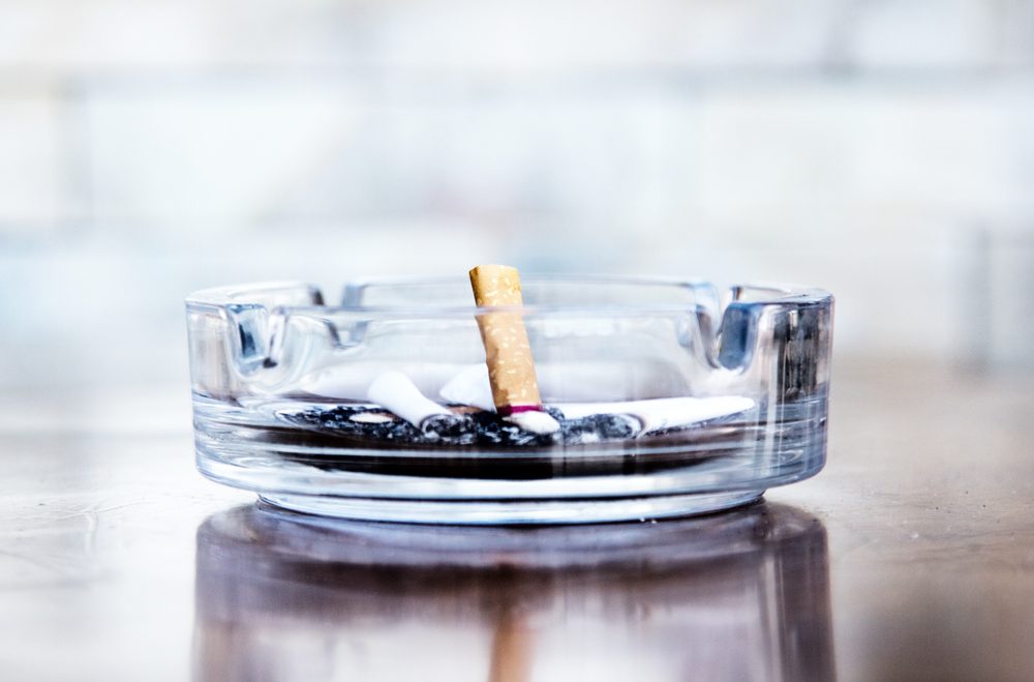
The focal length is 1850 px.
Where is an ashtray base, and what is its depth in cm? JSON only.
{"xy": [515, 510], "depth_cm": 28.9}
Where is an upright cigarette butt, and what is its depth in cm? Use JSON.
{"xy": [506, 341], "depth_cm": 29.7}
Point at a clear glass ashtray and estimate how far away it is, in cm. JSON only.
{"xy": [466, 457], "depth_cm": 28.3}
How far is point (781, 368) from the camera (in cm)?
30.2
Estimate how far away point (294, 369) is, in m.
0.302
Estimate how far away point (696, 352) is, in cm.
30.1
